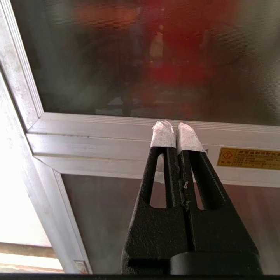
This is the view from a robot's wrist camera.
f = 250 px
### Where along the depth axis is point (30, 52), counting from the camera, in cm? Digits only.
28.6

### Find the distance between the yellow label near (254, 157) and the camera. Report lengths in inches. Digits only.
13.1

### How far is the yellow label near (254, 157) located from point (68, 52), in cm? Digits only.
26.8

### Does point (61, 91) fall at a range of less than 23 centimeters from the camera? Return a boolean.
false

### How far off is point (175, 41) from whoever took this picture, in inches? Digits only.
10.5

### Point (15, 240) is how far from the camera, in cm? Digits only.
103.3

